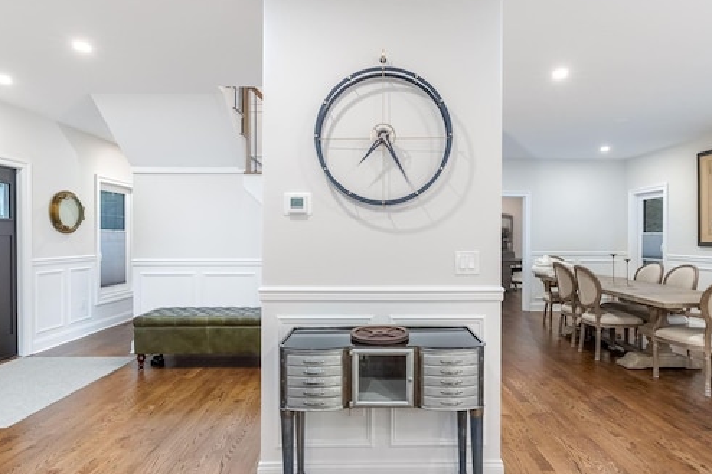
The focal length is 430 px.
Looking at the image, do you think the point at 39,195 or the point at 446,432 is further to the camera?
the point at 39,195

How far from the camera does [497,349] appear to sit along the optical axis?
213cm

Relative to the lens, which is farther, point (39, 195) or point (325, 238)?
point (39, 195)

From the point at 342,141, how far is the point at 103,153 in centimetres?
514

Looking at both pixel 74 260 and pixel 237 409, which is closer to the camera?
pixel 237 409

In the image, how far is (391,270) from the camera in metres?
2.18

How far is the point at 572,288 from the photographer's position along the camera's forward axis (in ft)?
16.0

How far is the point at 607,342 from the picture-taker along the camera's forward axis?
478cm

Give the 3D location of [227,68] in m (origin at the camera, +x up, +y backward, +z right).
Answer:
(1.34, -3.57, -1.02)

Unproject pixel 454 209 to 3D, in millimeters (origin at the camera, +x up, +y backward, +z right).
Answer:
(137, -2160, 503)

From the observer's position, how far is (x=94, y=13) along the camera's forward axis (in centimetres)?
275

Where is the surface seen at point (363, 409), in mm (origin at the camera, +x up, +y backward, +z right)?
(-877, -2162, 44)

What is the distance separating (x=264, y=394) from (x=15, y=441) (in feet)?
5.99

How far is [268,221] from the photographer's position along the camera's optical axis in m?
2.20

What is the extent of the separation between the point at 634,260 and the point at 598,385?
435 centimetres

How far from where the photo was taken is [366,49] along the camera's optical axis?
7.23 ft

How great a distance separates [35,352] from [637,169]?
28.4 feet

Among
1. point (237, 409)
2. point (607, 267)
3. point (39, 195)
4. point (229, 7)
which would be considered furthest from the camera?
point (607, 267)

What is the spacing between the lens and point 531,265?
23.7ft

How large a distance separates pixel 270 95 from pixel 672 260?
6404mm

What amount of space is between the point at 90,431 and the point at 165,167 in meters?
3.17

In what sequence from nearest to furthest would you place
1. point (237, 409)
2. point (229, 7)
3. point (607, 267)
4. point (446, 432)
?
point (446, 432) → point (229, 7) → point (237, 409) → point (607, 267)

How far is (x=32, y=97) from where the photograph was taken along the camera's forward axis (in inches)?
173
